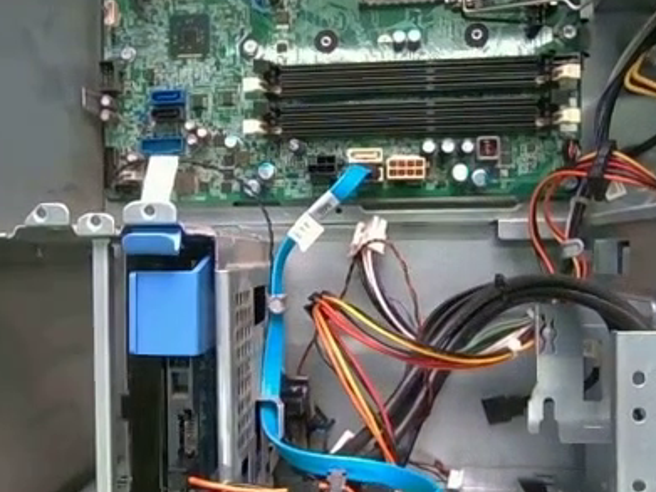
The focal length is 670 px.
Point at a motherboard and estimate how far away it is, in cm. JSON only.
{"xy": [322, 7], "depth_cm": 34.1}
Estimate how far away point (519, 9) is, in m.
0.327
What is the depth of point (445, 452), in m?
0.350
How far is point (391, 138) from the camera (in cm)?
33.6
